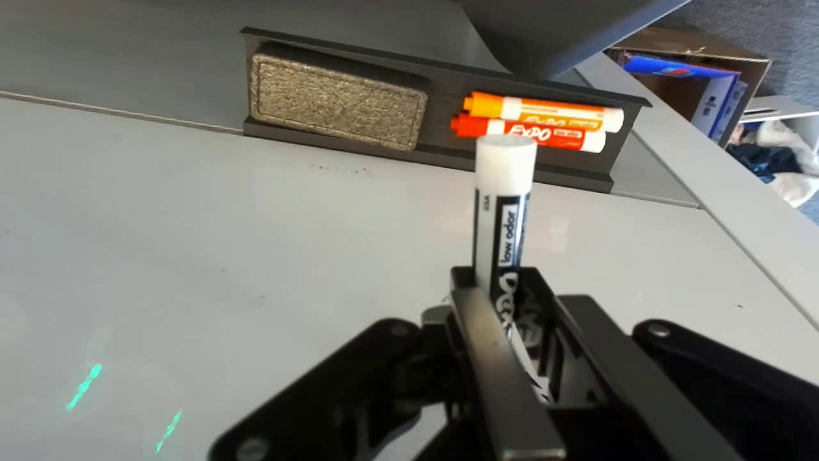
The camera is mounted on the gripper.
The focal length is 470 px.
1. If this photo were flipped horizontally, which side would the dark tray @ [570, 168] be on, right or left?
Left.
2. Left or right: which direction should I push the dark tray @ [570, 168] to close its gap with the photo's centre line?
Left.
